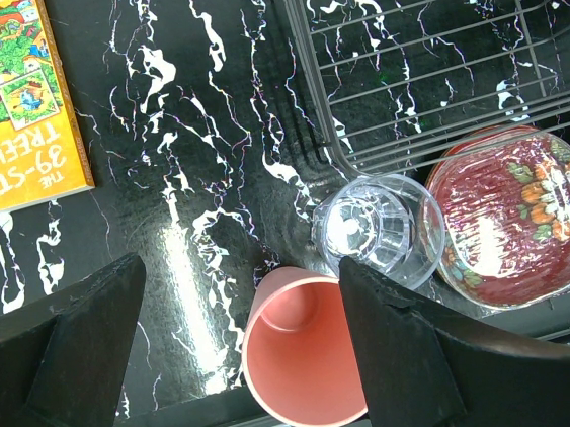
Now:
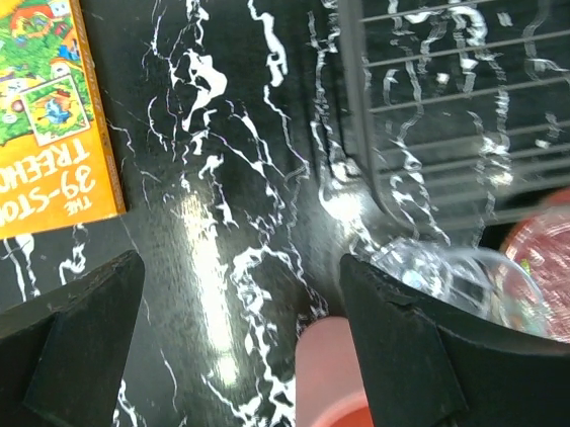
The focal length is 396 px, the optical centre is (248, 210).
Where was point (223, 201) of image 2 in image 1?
[180, 171]
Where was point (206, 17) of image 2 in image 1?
[155, 18]
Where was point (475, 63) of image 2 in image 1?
[378, 42]
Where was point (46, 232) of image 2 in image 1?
[23, 208]
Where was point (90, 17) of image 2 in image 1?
[56, 24]
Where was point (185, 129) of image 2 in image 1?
[143, 111]
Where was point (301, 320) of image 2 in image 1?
[257, 272]
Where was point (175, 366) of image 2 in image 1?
[147, 326]
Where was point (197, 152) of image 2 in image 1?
[155, 130]
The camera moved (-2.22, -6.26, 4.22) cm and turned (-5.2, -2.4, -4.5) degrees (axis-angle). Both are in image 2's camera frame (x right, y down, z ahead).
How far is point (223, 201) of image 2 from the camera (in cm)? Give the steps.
In image 1: (180, 171)
Lens distortion: small
Corrected for the turn = (180, 171) rotated by (5.2, 2.4, 4.5) degrees = (201, 130)
Shift in y = 130 − 201 = -71 px
Pixels from centre = 130 − 210 = -80 px
Depth = (focal length × move down − pixels from centre × move ahead) ÷ shift = (396 × (-6.26) − (-80) × 4.22) ÷ (-71) = (-2478.96 − (-337.6)) ÷ (-71) = -2141.36 ÷ (-71) = 30.2 cm
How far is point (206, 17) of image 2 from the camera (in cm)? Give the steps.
In image 1: (155, 18)
Lens distortion: small
Corrected for the turn = (155, 18) rotated by (5.2, 2.4, 4.5) degrees = (185, -33)
Shift in y = -33 − 17 = -50 px
Pixels from centre = -33 − 210 = -243 px
Depth = (focal length × move down − pixels from centre × move ahead) ÷ shift = (396 × (-6.26) − (-243) × 4.22) ÷ (-50) = (-2478.96 − (-1025.46)) ÷ (-50) = -1453.5 ÷ (-50) = 29.1 cm
